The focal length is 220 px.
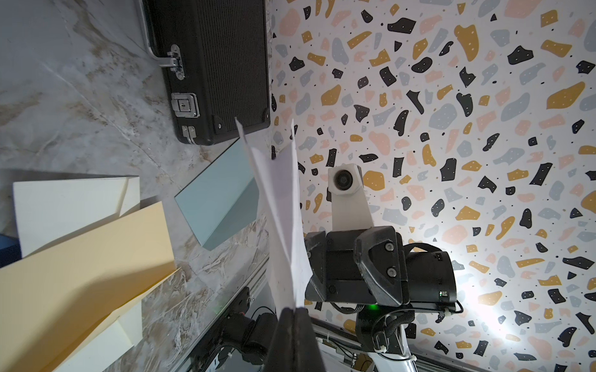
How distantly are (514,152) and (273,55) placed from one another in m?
0.64

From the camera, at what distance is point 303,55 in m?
0.59

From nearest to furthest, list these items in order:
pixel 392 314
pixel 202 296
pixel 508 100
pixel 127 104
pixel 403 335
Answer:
pixel 127 104, pixel 392 314, pixel 403 335, pixel 202 296, pixel 508 100

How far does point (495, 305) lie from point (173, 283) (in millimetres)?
836

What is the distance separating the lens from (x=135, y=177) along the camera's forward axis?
26.7 cm

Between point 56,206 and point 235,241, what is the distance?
32.7 cm

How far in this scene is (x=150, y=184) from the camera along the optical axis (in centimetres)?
28.8

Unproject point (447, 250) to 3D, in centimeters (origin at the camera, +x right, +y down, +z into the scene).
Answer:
(42.7, 17.4, 61.3)

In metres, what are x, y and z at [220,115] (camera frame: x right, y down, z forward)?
(-0.112, -0.094, 0.313)

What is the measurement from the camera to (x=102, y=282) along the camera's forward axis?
0.23 metres

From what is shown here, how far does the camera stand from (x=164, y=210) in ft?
1.02

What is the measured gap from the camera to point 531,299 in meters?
0.58

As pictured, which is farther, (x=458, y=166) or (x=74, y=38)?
(x=458, y=166)

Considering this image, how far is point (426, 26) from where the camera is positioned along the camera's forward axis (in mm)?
506

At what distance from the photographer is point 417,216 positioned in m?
0.61

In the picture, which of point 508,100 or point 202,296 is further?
point 508,100

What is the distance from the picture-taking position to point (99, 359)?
24.4 cm

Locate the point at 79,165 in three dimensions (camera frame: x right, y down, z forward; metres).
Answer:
(-0.220, -0.019, 0.216)

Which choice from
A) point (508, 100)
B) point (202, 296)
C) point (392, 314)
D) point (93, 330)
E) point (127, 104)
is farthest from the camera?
point (508, 100)

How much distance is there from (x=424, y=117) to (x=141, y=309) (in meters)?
0.68

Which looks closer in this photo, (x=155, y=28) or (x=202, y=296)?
(x=155, y=28)

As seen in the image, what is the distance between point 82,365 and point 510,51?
866 millimetres

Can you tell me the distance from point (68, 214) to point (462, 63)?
724mm
